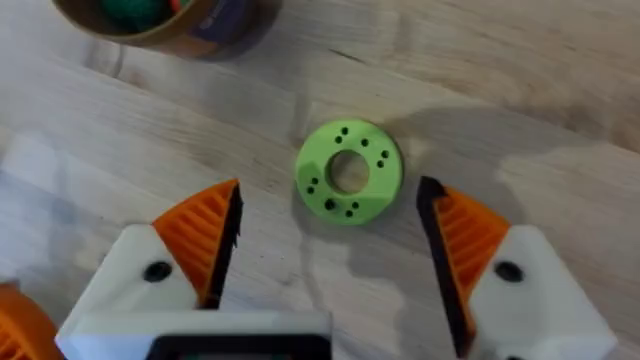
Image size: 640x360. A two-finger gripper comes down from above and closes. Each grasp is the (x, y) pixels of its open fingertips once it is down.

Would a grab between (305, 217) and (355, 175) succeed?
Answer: Yes

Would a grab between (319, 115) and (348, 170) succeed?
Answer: Yes

